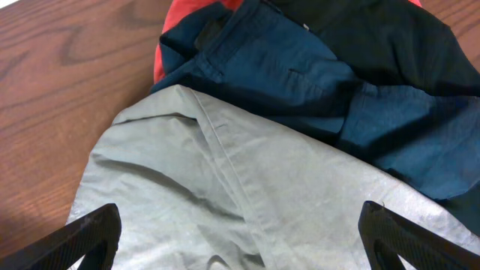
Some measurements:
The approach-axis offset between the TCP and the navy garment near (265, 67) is 21.2 centimetres.
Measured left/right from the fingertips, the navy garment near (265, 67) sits 3.0 centimetres to the right.
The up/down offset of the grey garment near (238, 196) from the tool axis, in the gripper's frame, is 7.3 centimetres down.
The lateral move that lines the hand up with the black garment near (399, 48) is 21.2 centimetres to the right.
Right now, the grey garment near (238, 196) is 12.9 centimetres from the gripper tips.
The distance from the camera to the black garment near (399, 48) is 31.9 centimetres.
